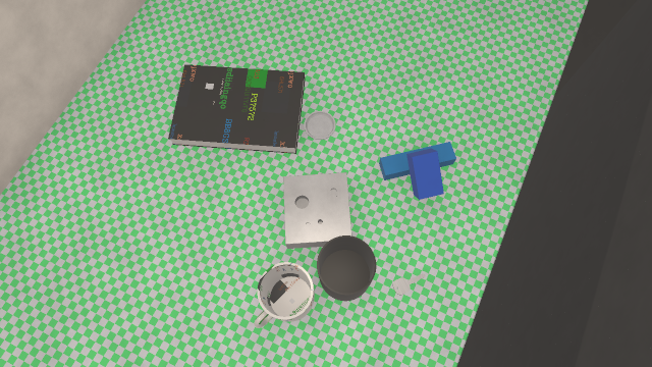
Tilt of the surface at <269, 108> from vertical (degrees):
90 deg
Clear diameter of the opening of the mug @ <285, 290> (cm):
7.7 centimetres
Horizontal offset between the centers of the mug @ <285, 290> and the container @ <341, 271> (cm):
10.0 centimetres
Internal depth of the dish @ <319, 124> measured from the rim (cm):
0.7 centimetres
